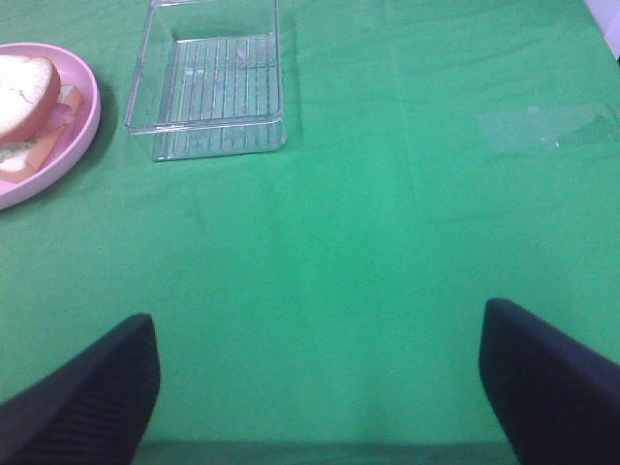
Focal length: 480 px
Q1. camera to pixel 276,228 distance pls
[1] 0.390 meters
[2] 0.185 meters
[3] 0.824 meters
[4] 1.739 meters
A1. 1

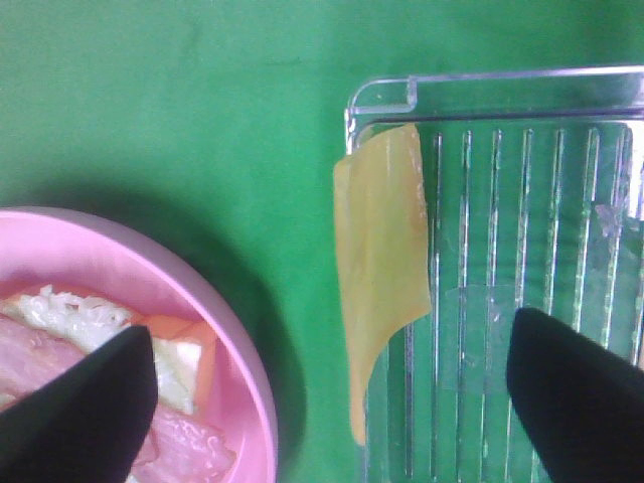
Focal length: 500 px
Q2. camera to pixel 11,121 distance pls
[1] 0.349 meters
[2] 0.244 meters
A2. 2

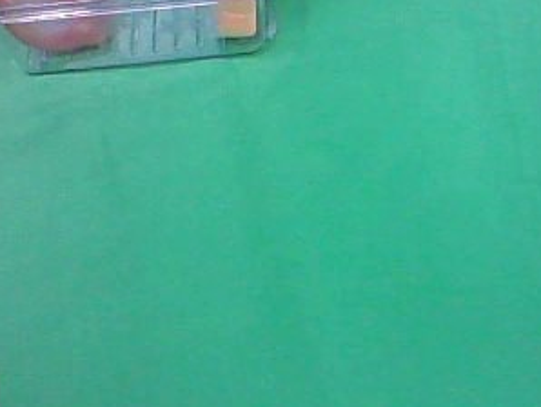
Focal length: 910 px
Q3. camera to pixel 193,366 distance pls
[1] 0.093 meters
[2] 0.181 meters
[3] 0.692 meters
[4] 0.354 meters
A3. 4

